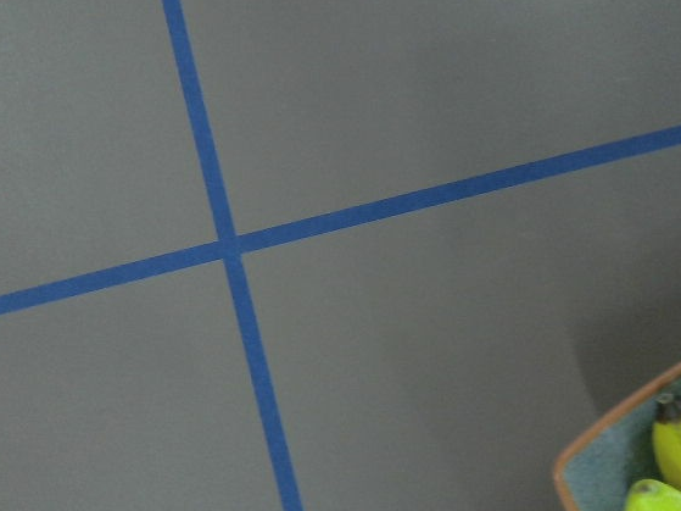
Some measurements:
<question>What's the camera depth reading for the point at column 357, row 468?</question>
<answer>0.293m.</answer>
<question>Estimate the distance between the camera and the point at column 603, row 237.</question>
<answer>0.298m.</answer>
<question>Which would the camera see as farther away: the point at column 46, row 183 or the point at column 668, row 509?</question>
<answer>The point at column 46, row 183.</answer>
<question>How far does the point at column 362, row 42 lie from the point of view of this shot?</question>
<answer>0.312m.</answer>
